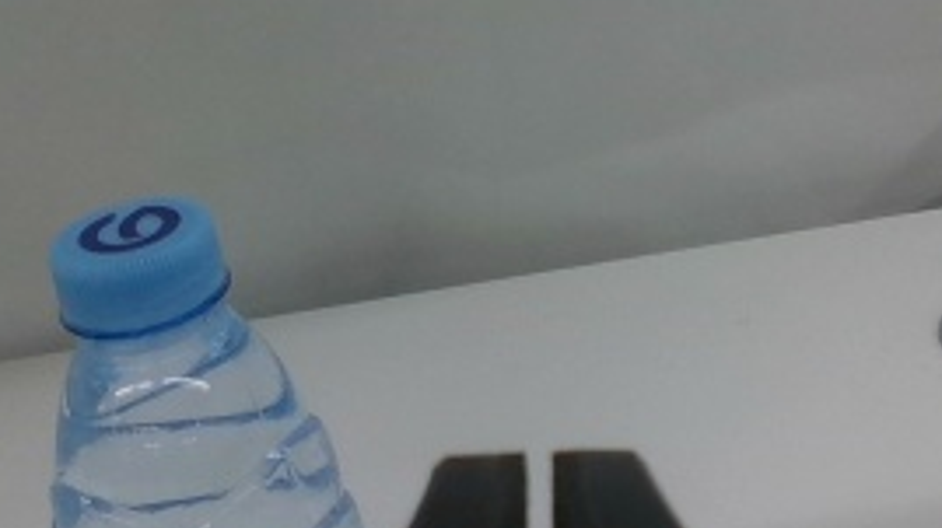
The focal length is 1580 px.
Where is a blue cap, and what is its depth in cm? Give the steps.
Position in the image: (134, 257)
Endpoints: (58, 289), (219, 243)
Apparent span = √((219 − 58)² + (289 − 243)²) = 167 px
Physical span ≈ 2.9 cm
Depth = focal length × physical span ÷ apparent span = 1580 × 2.9 ÷ 167 = 27.4 cm
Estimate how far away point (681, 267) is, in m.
0.621
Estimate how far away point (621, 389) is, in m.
0.539
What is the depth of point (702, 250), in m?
0.631
